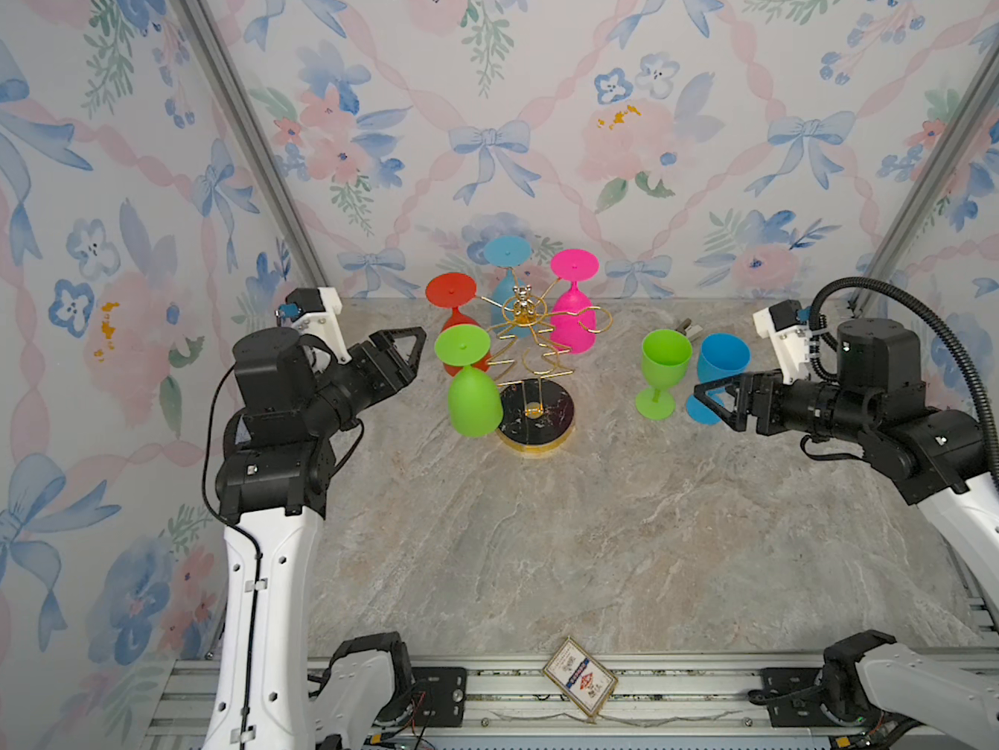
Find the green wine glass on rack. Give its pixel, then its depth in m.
(474, 402), 0.818 m
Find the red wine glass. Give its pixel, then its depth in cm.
(453, 290), 82.7 cm
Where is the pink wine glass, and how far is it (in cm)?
(575, 313), 80.7 cm
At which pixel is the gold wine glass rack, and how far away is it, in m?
(537, 411), 1.024 m
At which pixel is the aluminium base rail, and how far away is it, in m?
(672, 718), 0.744 m
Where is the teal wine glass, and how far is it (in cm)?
(507, 253), 88.1 cm
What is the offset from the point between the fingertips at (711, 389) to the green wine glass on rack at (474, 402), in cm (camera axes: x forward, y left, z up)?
12.3, 31.5, -2.6
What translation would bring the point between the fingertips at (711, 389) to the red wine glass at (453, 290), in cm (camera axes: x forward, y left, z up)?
13.2, 34.8, 13.9
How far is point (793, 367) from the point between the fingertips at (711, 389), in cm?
10.9
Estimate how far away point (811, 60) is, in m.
0.878
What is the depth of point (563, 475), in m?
0.978
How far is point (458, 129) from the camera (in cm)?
96.5
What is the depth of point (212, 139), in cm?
87.4
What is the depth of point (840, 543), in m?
0.901
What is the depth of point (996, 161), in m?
0.890
